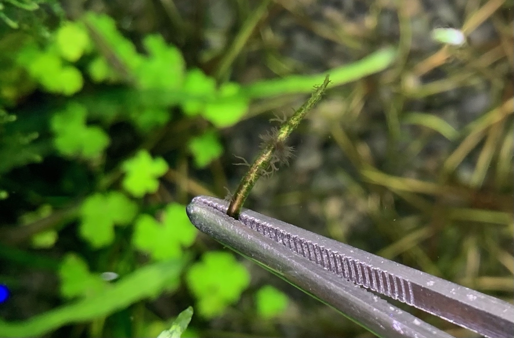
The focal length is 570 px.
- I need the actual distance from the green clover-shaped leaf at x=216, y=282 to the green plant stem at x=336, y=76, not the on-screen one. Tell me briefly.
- Somewhere around 3.8 centimeters.
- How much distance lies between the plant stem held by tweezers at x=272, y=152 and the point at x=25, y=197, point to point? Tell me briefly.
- Straight line: 4.5 centimeters.
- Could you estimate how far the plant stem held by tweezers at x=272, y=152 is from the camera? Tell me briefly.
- 5.9 centimeters from the camera.
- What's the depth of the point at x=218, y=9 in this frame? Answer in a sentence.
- I'd say 9.8 centimeters.
